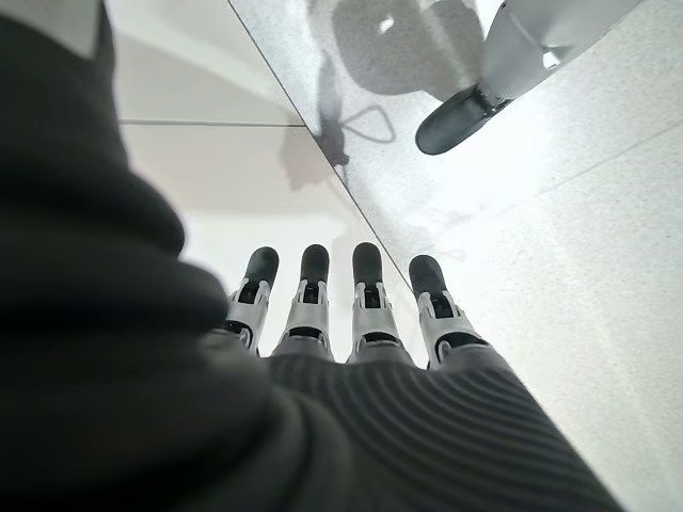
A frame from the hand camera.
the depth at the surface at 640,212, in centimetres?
It's about 46.9 centimetres away.

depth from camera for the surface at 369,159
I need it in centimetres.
Close to 54.6 centimetres.

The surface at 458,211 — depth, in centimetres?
Roughly 53.8 centimetres.

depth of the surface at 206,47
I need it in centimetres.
Roughly 32.6 centimetres.

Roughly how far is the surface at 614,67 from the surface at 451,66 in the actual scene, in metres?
Looks like 0.213 metres.

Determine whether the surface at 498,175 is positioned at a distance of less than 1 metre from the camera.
yes

